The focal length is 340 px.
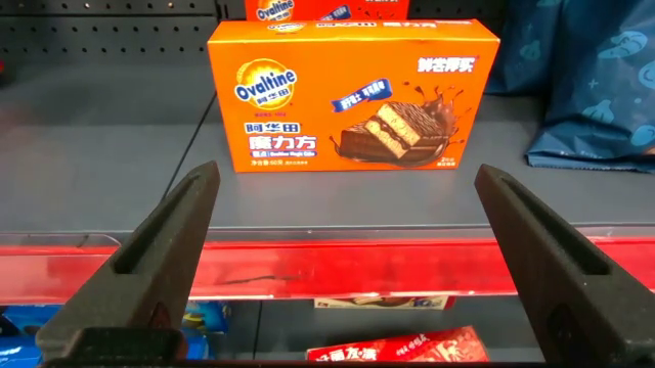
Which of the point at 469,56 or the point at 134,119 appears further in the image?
the point at 134,119

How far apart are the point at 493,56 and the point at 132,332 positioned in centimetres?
24.0

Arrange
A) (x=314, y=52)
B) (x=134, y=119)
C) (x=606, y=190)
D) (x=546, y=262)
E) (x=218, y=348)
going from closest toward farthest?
(x=546, y=262), (x=314, y=52), (x=606, y=190), (x=134, y=119), (x=218, y=348)

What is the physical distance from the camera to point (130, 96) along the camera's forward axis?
37.1 cm

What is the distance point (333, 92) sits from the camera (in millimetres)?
231

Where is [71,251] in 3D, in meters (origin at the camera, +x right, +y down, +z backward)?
(-0.172, 0.047, -0.223)

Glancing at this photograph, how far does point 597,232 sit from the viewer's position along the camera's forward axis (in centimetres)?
23.3

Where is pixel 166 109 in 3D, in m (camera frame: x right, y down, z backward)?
(-0.167, -0.076, -0.348)

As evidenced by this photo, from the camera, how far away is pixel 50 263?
0.22m

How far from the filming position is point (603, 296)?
0.07 m

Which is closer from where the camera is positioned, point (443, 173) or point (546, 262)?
point (546, 262)

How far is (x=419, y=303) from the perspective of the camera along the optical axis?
62.6 centimetres

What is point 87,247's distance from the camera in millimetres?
228

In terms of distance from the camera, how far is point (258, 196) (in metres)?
0.25

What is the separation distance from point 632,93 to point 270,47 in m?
0.27

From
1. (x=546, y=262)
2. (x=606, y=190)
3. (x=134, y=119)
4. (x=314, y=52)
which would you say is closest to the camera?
(x=546, y=262)

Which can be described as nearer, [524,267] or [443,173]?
[524,267]

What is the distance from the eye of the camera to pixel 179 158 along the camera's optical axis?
28.9 centimetres

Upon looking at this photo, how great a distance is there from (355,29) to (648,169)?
0.26 m

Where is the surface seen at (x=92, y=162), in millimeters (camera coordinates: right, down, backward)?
(-201, -18, -286)

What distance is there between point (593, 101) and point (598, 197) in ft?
0.25

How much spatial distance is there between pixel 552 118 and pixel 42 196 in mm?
426

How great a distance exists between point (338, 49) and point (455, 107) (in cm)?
9.6
